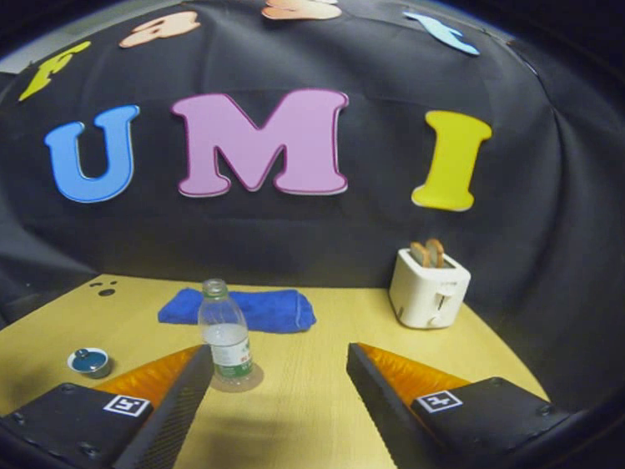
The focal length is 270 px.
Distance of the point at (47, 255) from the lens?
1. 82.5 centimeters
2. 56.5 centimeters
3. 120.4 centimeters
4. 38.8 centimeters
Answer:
2
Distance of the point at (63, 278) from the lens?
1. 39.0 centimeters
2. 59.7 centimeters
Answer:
2
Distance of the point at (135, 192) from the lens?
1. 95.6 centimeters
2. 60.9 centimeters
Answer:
2
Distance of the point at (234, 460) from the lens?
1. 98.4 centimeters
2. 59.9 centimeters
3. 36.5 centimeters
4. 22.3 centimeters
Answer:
4
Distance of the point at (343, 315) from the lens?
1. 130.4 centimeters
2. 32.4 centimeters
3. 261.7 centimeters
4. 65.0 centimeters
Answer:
4
